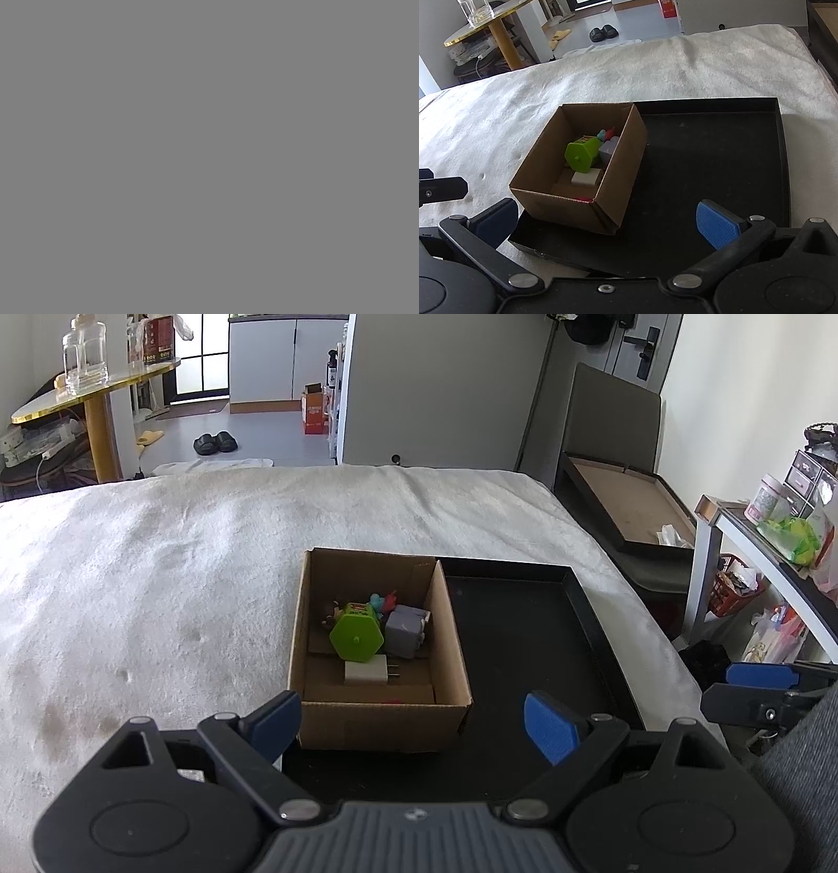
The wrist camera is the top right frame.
1. In the real world, how wide is the open cardboard box at pixel 621,164?
Looks like 0.175 m.
2. Order the white charger plug at pixel 586,178 and the open cardboard box at pixel 621,164 by distance to the camera: which is closest?
The open cardboard box is nearer the lens.
